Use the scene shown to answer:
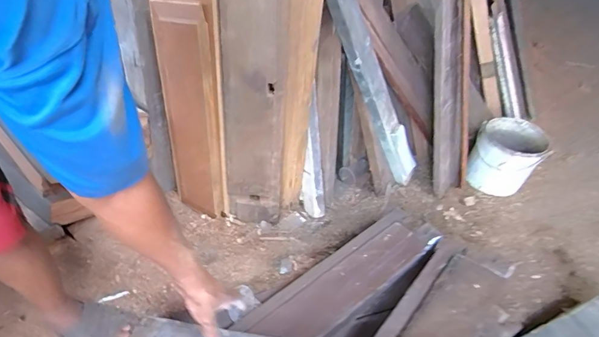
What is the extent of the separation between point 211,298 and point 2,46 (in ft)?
1.489

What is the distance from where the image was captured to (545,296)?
96.7 centimetres

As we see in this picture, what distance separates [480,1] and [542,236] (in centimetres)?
72.3

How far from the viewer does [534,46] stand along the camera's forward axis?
201.5cm

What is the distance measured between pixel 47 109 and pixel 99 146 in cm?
5.4

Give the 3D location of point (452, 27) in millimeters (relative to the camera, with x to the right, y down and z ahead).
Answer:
(379, -354, 977)

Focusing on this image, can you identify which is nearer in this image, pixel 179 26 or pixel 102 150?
pixel 102 150

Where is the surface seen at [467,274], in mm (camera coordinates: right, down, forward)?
(346, 225, 789)

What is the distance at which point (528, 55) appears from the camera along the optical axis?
2046 millimetres

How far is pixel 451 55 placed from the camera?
1032mm

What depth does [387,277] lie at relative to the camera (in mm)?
835

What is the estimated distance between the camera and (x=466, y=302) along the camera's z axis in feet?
2.422

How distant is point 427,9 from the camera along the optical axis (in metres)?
1.206

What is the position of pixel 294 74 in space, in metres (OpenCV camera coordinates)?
(-0.018, -0.224, 0.872)

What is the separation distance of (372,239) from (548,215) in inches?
25.55

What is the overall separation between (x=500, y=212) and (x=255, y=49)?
2.882ft

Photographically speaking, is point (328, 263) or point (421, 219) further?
point (421, 219)

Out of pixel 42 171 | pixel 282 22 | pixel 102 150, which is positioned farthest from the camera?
pixel 42 171

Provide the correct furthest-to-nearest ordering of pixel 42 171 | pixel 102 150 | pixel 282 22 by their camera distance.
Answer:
pixel 42 171, pixel 282 22, pixel 102 150

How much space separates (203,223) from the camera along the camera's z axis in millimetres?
1050

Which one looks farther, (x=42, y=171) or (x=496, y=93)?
(x=496, y=93)

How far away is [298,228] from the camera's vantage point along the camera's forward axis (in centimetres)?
105.9

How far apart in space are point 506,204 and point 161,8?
113.8cm
